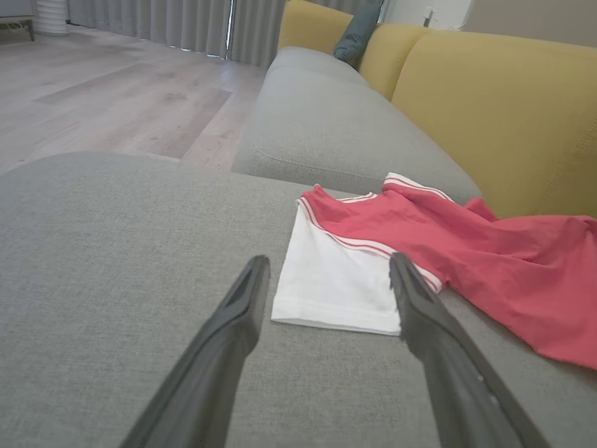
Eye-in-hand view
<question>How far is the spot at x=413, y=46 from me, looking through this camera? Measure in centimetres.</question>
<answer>~138.6 cm.</answer>
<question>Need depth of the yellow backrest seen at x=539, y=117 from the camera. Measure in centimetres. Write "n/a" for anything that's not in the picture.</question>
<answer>~59.2 cm.</answer>
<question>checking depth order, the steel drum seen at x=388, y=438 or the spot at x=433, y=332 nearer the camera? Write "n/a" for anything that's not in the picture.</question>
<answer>n/a</answer>
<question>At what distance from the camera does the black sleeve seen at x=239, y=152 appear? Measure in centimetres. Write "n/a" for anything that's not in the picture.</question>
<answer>n/a</answer>
